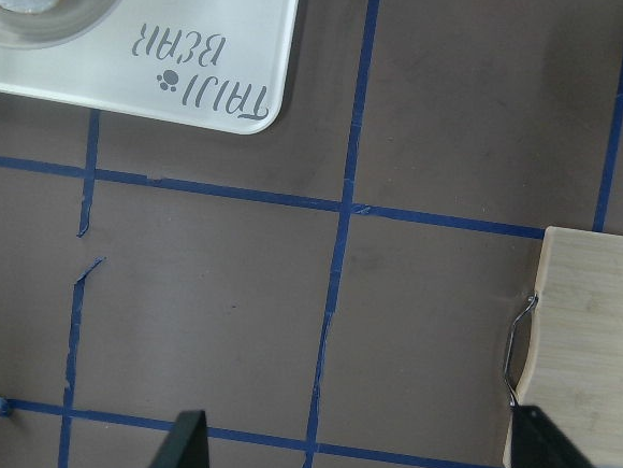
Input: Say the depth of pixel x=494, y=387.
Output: 478 millimeters
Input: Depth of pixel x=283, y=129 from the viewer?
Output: 464 millimeters
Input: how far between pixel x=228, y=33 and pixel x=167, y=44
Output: 57 millimeters
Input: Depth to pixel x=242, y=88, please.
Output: 461 millimeters
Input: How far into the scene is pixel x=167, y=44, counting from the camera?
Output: 460 millimeters
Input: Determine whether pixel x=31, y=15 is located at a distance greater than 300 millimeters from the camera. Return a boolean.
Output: true
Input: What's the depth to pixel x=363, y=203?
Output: 468 millimeters
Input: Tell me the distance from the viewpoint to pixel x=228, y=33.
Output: 457 millimeters
